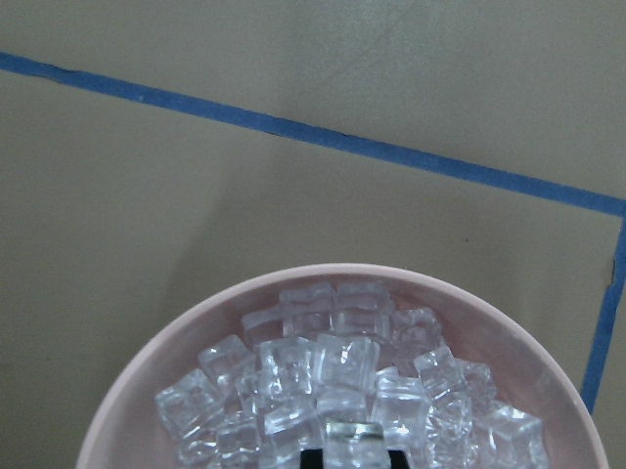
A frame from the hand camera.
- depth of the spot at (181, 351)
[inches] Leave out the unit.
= 7.7
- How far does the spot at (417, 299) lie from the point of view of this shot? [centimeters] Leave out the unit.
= 20.2
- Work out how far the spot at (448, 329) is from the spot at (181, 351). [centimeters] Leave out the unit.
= 12.1
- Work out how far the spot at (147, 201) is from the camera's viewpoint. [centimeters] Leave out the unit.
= 26.2
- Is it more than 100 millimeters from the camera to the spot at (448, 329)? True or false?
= True.
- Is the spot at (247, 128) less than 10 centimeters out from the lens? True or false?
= False.
